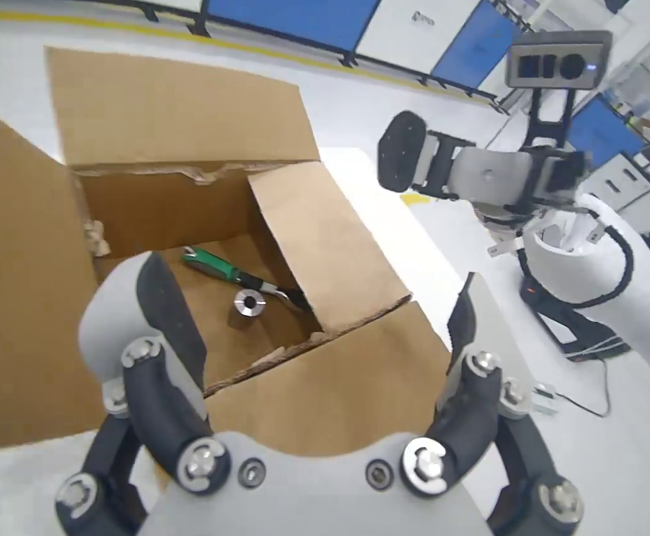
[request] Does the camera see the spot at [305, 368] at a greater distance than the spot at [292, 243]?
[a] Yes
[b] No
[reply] b
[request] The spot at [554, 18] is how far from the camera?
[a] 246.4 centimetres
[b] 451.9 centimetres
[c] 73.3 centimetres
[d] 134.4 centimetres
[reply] b
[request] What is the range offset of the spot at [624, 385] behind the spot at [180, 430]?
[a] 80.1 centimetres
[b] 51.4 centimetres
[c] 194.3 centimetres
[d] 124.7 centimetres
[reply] c
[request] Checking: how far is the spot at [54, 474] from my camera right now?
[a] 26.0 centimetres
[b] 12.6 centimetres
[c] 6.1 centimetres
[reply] a
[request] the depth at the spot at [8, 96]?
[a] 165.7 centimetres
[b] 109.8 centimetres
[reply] b
